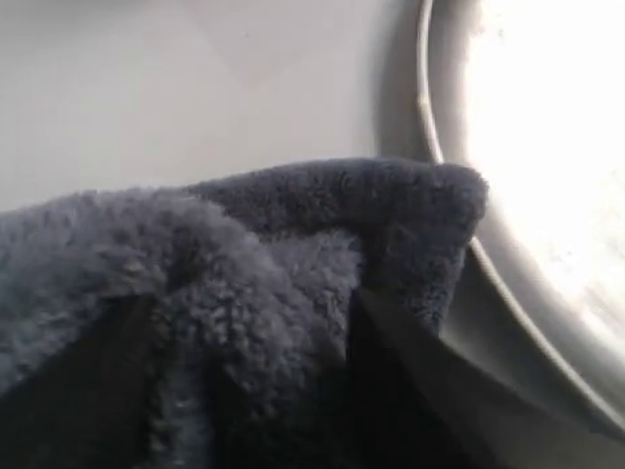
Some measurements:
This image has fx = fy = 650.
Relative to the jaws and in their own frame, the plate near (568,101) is 10.3 centimeters to the right, 2.4 centimeters up and 11.1 centimeters forward.
